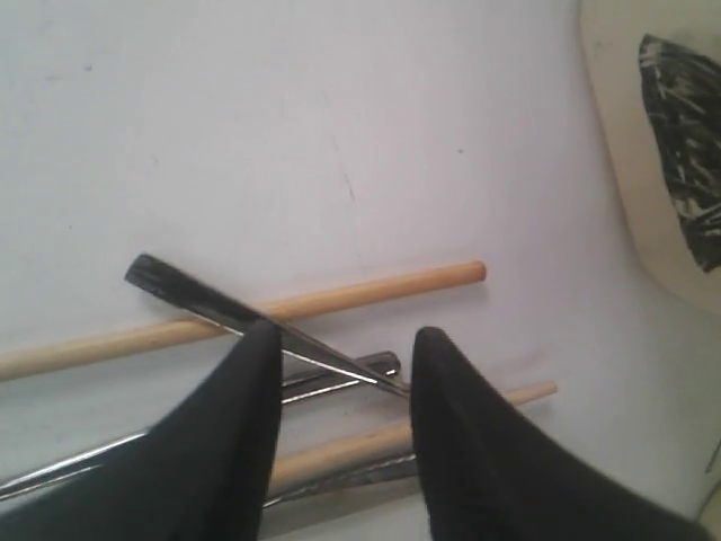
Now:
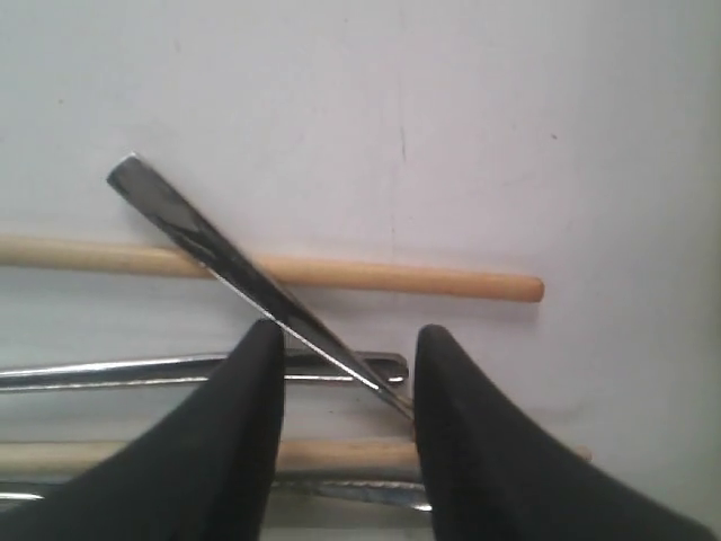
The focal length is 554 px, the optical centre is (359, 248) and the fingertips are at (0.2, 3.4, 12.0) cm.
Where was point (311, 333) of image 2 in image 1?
[316, 354]
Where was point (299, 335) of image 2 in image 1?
[307, 358]
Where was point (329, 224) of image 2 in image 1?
[309, 263]
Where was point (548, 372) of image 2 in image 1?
[505, 332]
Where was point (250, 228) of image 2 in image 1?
[248, 284]
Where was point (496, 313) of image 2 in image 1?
[455, 298]
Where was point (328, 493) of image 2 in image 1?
[359, 480]
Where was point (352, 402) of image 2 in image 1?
[361, 401]
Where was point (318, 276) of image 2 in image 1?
[311, 307]
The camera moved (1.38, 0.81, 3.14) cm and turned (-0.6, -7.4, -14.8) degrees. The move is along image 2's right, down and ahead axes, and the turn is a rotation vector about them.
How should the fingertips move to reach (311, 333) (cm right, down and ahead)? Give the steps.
In image 1: (316, 354)
Lens distortion: small
With the camera's turn undone = (316, 354) rotated by (0.6, 7.4, 14.8) degrees = (362, 342)
Parallax in x = 362 - 311 = 51 px
Pixels from centre = 362 - 359 = 3 px
Depth = (focal length · move right - pixels from centre · move ahead) / parallax = (554 · 1.38 - 3 · 3.14) / 51 = (764.52 - 9.42) / 51 = 755.1 / 51 = 14.8 cm
Right of the camera = (x - centre x) · depth / focal length = (311 - 359) · 14.8 / 554 = -1.3 cm
Down from the camera = (y - centre y) · depth / focal length = (333 - 248) · 14.8 / 554 = 2.3 cm
Offset = (right, down, depth) - fingertips = (-1.3, 2.3, 14.8) - (0.2, 3.4, 12.0) = (-1.5, -1.1, 2.8) cm
Is that point where the fingertips would close? no
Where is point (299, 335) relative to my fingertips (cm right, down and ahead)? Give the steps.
In image 1: (307, 358)
Lens distortion: small
With the camera's turn undone = (307, 358) rotated by (0.6, 7.4, 14.8) degrees = (353, 344)
Parallax in x = 353 - 299 = 54 px
Pixels from centre = 353 - 359 = -6 px
Depth = (focal length · move right - pixels from centre · move ahead) / parallax = (554 · 1.38 - (-6) · 3.14) / 54 = (764.52 - (-18.84)) / 54 = 783.36 / 54 = 14.5 cm
Right of the camera = (x - centre x) · depth / focal length = (299 - 359) · 14.5 / 554 = -1.6 cm
Down from the camera = (y - centre y) · depth / focal length = (335 - 248) · 14.5 / 554 = 2.3 cm
Offset = (right, down, depth) - fingertips = (-1.6, 2.3, 14.5) - (0.2, 3.4, 12.0) = (-1.8, -1.1, 2.5) cm
Is that point where the fingertips would close? no
